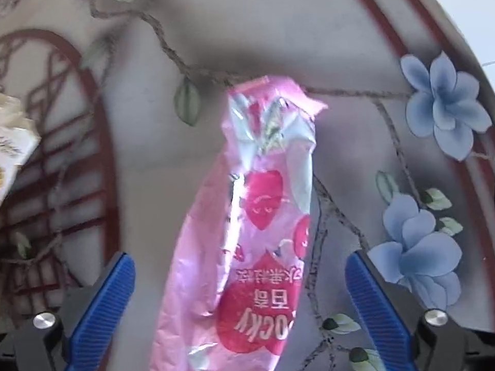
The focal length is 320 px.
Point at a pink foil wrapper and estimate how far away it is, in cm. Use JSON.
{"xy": [236, 271], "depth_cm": 12.1}
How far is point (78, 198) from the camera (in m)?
0.181
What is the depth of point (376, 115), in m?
0.155
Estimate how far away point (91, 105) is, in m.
0.196
